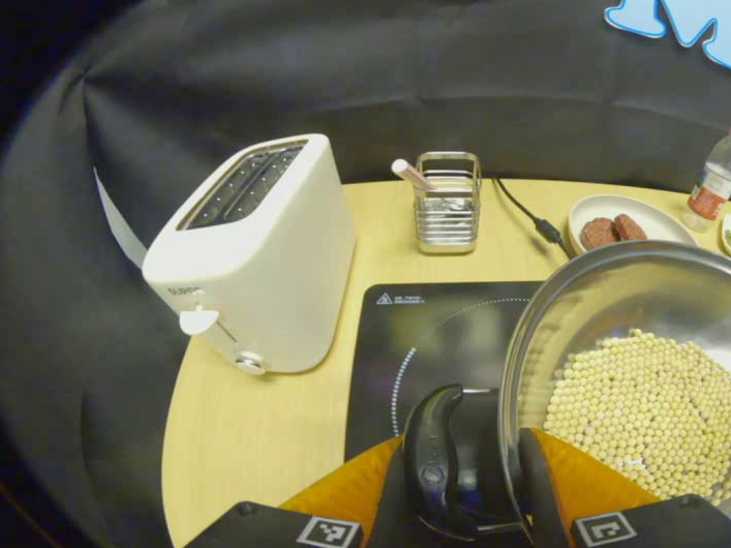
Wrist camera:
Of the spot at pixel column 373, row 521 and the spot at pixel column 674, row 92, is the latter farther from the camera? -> Yes
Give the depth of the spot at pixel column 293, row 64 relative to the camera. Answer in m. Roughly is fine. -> 0.38 m
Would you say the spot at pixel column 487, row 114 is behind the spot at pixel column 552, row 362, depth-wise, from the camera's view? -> Yes
